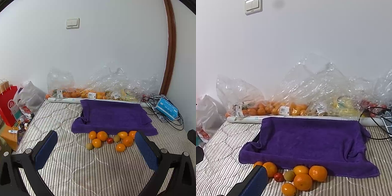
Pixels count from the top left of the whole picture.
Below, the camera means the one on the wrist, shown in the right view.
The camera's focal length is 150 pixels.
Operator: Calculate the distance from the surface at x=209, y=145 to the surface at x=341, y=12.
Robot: Roughly 0.763m.
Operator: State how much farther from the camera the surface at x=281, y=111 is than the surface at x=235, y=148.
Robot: Roughly 0.156m.
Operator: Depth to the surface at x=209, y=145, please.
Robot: Roughly 0.552m.
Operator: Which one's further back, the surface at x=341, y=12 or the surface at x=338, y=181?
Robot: The surface at x=341, y=12.
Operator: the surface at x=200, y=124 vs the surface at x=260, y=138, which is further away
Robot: The surface at x=200, y=124.
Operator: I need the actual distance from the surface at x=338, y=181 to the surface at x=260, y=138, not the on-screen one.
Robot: Roughly 0.291m.
